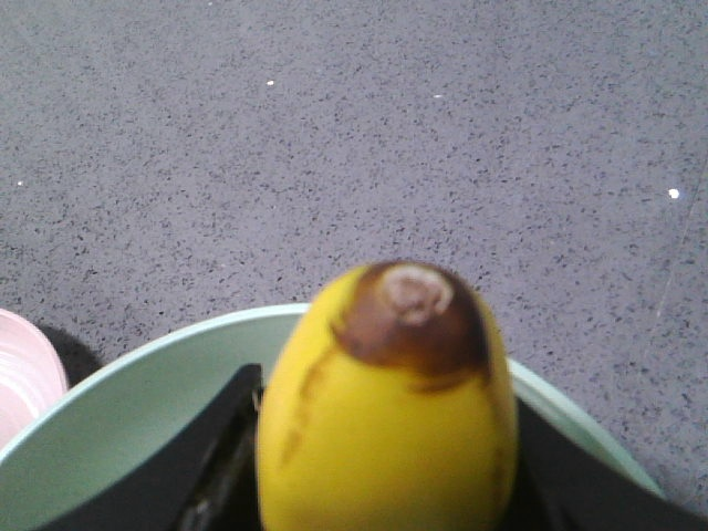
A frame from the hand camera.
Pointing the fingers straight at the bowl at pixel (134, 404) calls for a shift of 70 mm left and 32 mm down.
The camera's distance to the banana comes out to 70 mm.
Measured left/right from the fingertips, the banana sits 2 mm right.
